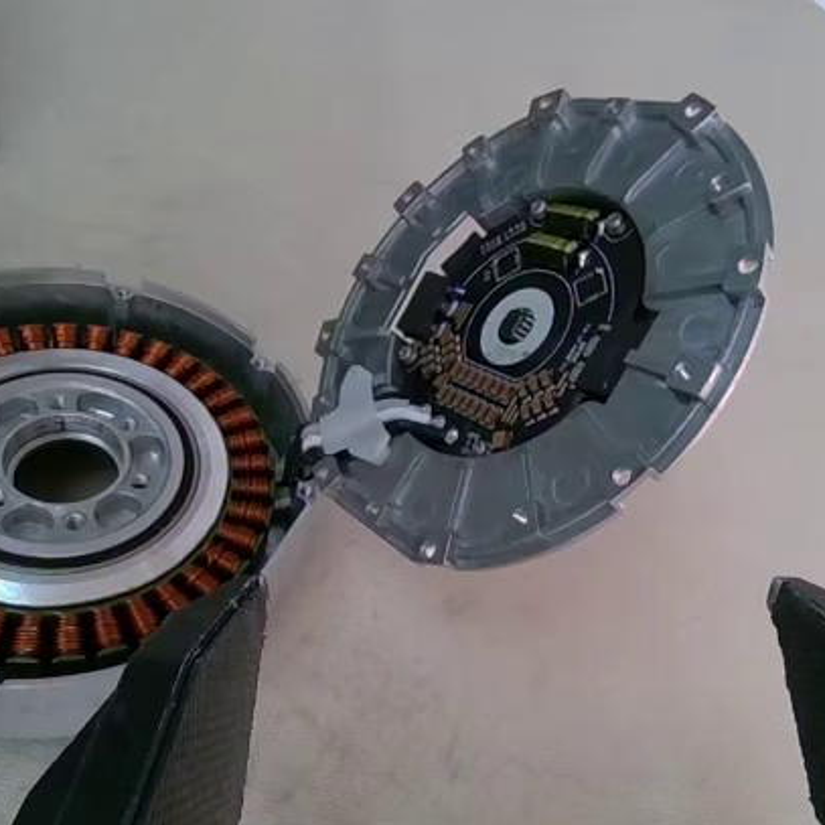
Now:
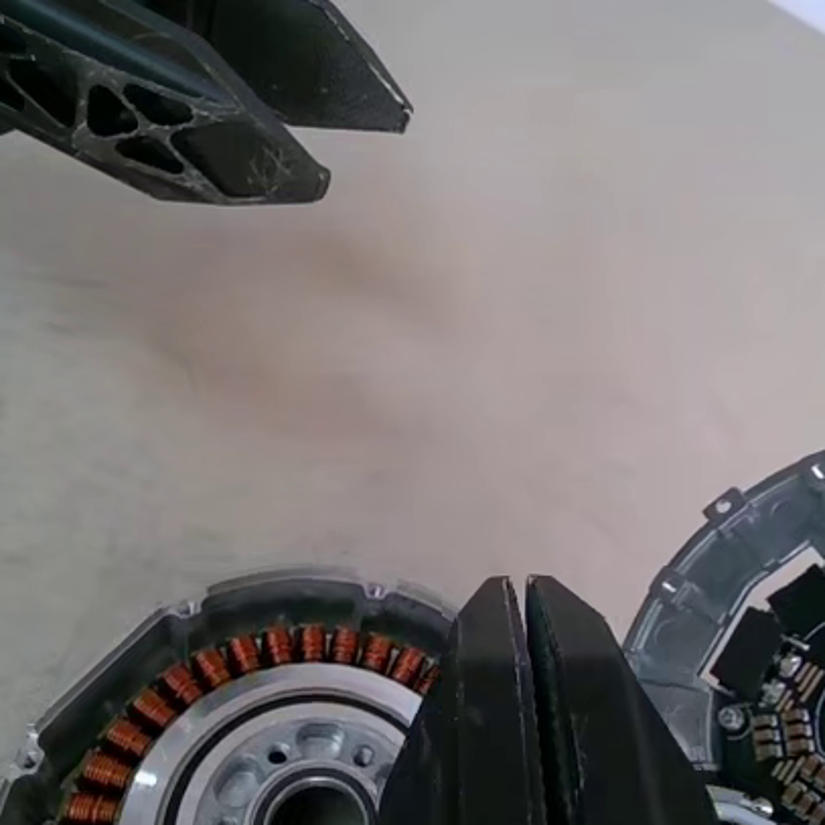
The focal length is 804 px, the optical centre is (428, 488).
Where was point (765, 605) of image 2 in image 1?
[439, 269]
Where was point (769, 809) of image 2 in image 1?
[428, 408]
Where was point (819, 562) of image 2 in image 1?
[477, 229]
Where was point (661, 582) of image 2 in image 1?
[361, 265]
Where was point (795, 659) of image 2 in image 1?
[455, 302]
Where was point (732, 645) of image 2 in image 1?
[413, 302]
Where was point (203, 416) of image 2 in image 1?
out of view
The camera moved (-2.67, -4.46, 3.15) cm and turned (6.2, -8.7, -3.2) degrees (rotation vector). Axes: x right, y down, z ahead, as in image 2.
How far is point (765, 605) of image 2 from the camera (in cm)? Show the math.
Same point in image 1: (439, 269)
Lens distortion: small
Without the rotation = (439, 269) rotated by (-6.2, 8.7, 3.2) degrees = (570, 362)
Shift in y = 362 - 605 = -243 px
Pixels from centre = 362 - 488 = -126 px
Depth = (focal length * move down - pixels from centre * move ahead) / shift = (804 * (-4.46) - (-126) * 3.15) / (-243) = (-3585.84 - (-396.9)) / (-243) = -3188.94 / (-243) = 13.1 cm
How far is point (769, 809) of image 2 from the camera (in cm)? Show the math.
Same point in image 1: (428, 408)
Lens distortion: small
Without the rotation = (428, 408) rotated by (-6.2, 8.7, 3.2) degrees = (553, 499)
Shift in y = 499 - 809 = -310 px
Pixels from centre = 499 - 488 = 11 px
Depth = (focal length * move down - pixels from centre * move ahead) / shift = (804 * (-4.46) - 11 * 3.15) / (-310) = (-3585.84 - 34.65) / (-310) = -3620.49 / (-310) = 11.7 cm
